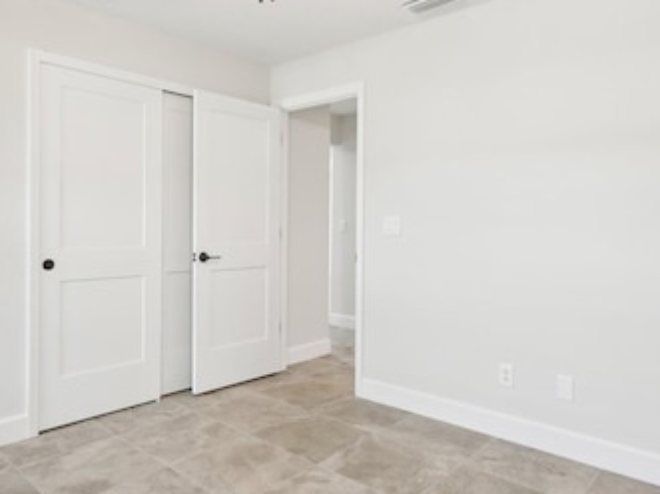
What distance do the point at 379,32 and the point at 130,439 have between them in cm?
297

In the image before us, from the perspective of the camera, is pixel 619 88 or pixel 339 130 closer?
pixel 619 88

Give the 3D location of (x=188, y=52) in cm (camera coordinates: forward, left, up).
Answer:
(345, 102, 139)

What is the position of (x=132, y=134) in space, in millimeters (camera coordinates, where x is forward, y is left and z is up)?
(3131, 1283, 733)

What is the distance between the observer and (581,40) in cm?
263

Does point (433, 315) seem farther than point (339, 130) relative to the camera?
No

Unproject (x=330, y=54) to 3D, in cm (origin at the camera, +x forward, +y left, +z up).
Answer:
(368, 2, 144)

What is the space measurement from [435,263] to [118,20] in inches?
99.4

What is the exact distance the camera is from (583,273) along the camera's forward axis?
2.67 metres

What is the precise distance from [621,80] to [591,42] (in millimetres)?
256

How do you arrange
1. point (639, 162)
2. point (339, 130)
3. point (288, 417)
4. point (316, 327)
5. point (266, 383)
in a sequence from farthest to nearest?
1. point (339, 130)
2. point (316, 327)
3. point (266, 383)
4. point (288, 417)
5. point (639, 162)

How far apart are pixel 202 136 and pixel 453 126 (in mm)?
1687

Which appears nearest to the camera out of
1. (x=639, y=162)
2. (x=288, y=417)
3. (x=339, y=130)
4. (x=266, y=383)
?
(x=639, y=162)

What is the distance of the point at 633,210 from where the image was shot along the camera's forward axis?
2523 mm

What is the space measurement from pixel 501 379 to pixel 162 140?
102 inches

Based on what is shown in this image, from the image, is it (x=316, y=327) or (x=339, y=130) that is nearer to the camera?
(x=316, y=327)

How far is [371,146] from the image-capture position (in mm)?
3454

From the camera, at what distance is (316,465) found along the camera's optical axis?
8.45 feet

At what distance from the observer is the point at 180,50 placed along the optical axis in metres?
3.39

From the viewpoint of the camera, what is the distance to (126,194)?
123 inches

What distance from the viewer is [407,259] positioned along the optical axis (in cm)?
333

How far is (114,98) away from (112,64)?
8.5 inches

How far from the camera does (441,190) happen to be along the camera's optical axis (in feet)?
10.4
